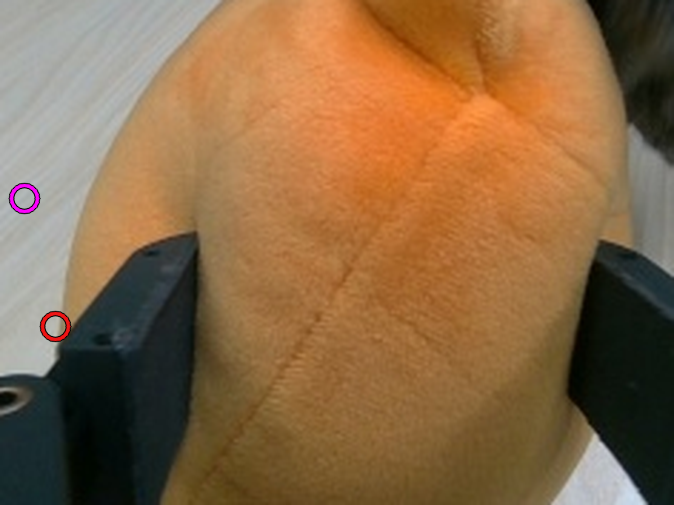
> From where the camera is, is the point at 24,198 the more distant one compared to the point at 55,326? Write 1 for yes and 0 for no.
1
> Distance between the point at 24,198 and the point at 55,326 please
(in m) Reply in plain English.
The point at 55,326 lies at a distance from the point at 24,198 of about 0.08 m.
